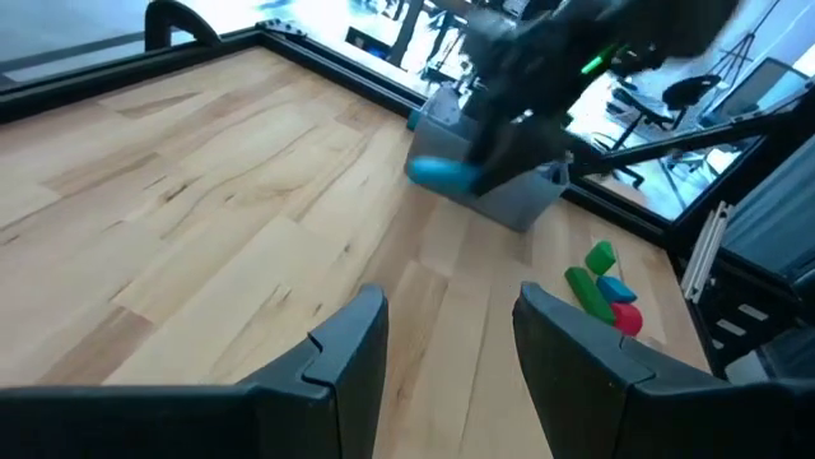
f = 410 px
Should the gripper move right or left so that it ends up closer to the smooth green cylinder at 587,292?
Right.
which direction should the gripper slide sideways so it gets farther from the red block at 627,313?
Left.
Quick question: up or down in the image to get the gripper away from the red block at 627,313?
Up.
